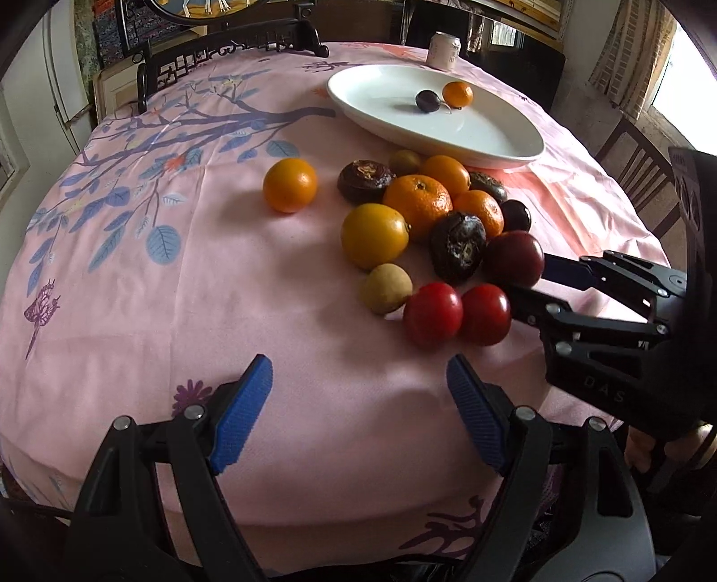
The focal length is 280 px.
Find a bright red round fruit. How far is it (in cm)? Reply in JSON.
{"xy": [434, 310], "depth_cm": 12.2}
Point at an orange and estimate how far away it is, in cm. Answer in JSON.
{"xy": [290, 180], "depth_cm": 15.6}
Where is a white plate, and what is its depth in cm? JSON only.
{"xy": [486, 134], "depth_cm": 26.3}
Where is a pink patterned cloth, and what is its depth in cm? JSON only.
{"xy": [155, 271], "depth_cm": 14.2}
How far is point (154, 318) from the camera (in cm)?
12.6
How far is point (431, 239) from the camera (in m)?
0.144
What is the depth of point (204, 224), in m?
0.165
